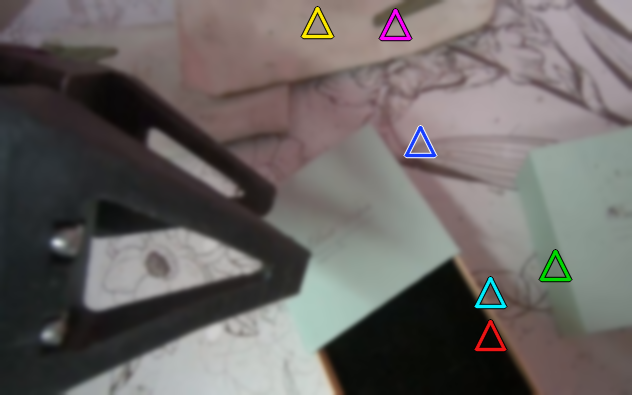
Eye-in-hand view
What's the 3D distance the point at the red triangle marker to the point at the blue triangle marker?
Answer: 0.126 m
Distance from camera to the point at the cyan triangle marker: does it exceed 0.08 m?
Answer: yes
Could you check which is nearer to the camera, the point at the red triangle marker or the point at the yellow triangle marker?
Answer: the point at the red triangle marker
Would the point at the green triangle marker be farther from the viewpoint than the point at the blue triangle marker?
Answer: no
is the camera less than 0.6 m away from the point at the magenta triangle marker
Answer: yes
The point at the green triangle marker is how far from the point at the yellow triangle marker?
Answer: 0.235 m
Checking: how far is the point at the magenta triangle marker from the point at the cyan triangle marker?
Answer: 0.192 m
